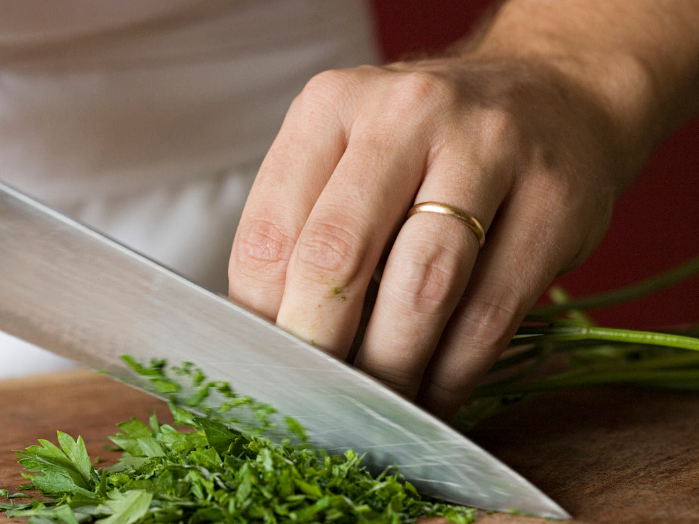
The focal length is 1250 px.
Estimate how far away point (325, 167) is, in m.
0.351
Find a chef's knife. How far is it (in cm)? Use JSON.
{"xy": [170, 323], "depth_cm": 36.9}
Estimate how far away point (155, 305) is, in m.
0.369
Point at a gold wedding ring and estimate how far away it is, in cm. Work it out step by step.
Pixel: (453, 214)
Opposite edges: (415, 204), (484, 230)
Size in pixels = sqrt((484 - 415)**2 + (230 - 204)**2) = 74 px
True size ~ 2.0 cm
Distance = focal length * true size / size in pixels = 1250 * 2.0 / 74 = 33.8 cm
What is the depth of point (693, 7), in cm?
43.2
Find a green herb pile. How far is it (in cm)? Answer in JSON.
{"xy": [204, 482], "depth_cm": 33.1}
